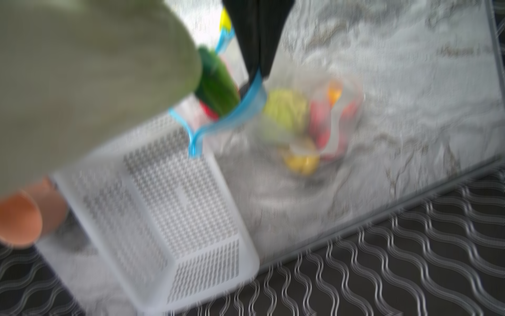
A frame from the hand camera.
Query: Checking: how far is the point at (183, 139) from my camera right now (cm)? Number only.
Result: 38.4
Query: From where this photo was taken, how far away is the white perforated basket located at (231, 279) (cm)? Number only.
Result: 34.0
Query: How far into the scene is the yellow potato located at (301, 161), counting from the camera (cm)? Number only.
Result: 34.9
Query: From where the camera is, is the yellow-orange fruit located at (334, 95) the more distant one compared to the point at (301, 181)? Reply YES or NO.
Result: NO
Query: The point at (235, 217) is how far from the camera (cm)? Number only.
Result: 30.9
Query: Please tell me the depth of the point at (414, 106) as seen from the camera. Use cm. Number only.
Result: 36.9
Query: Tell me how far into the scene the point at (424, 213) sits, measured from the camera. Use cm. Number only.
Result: 40.3
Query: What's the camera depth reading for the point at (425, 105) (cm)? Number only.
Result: 36.8
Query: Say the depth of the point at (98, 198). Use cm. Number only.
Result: 33.9
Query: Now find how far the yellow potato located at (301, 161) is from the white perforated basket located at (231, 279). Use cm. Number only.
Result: 25.3
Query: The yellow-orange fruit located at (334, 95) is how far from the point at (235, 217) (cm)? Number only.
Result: 26.7
